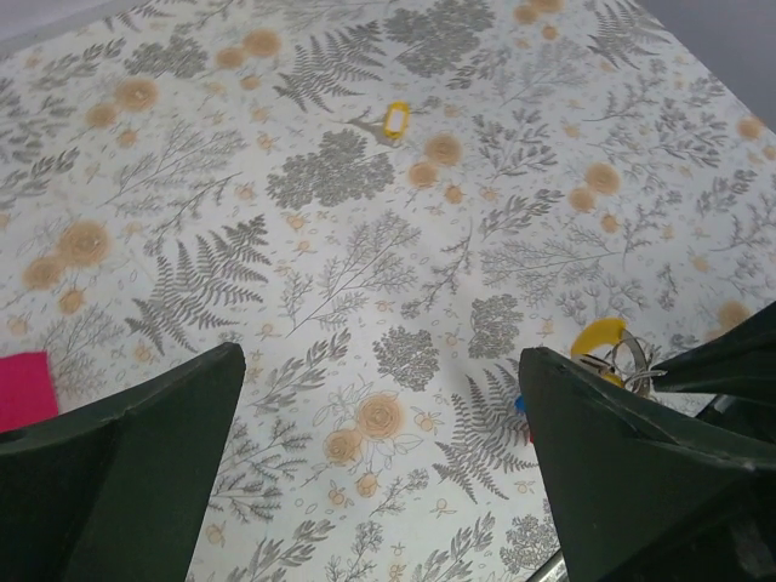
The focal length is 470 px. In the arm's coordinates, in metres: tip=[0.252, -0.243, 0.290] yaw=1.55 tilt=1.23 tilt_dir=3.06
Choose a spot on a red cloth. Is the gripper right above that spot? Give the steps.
Red cloth: at (28, 400)
Spot straight below the gripper: (336, 428)
Offset right in the picture ≈ -0.245 m
Offset up in the picture ≈ 0.018 m
Picture right, in the arm's axes = (cos(yaw), sin(yaw)) = (cos(1.55), sin(1.55)) = (0.021, 1.000)
Picture up, in the arm's axes = (-sin(yaw), cos(yaw)) = (-1.000, 0.021)
Move = offset right × picture right + offset up × picture up = -0.245 × (0.021, 1.000) + 0.018 × (-1.000, 0.021) = (-0.023, -0.245) m
Goal = tip + move = (0.252, -0.243) + (-0.023, -0.245) = (0.229, -0.488) m
Length of the move = √((-0.023)² + (-0.245)²) = 0.246 m
Lined up (within 0.02 m)? 0.246 ≥ 0.02, so no
